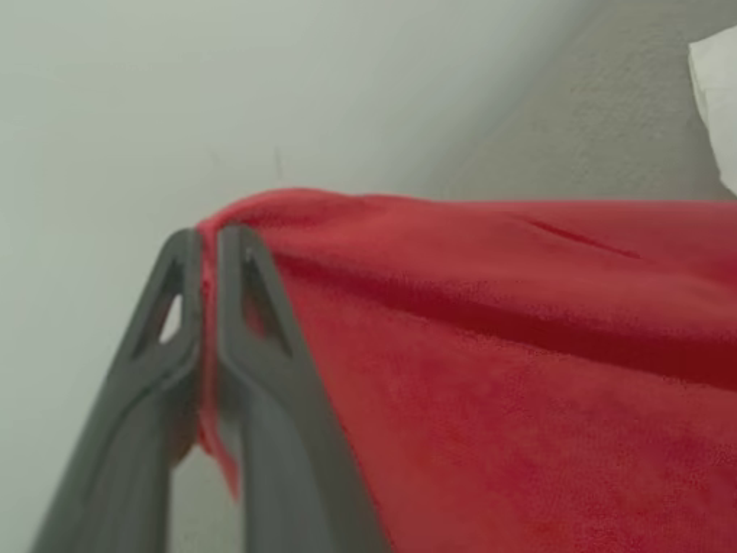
Input: Quick one: depth of the point at column 542, row 128 (cm)? Roughly is fine.
Output: 39 cm
Input: How much depth separates the point at column 556, row 161 from the point at column 433, row 2 (cm)? Roughly is fine.
Output: 13 cm
Input: Next, the distance between the point at column 556, row 161 and the point at column 542, row 128. [cm] Roughly is fine.
Output: 3 cm
Input: I want to know how far the point at column 87, row 306 is from the camera. [cm] Roughly is fine.
Output: 39 cm
Input: How far does the camera sit from the point at column 285, row 119 (cm)? Roughly is fine.
Output: 44 cm
Input: For the log: distance between the point at column 285, row 119 and the point at column 5, row 505 (cm)? Roughly is fine.
Output: 30 cm
Input: What is the distance between the camera and the point at column 5, row 505 (cm)? Roughly is fine.
Output: 40 cm
Input: Say the depth of the point at column 223, row 15. [cm] Roughly is fine.
Output: 39 cm
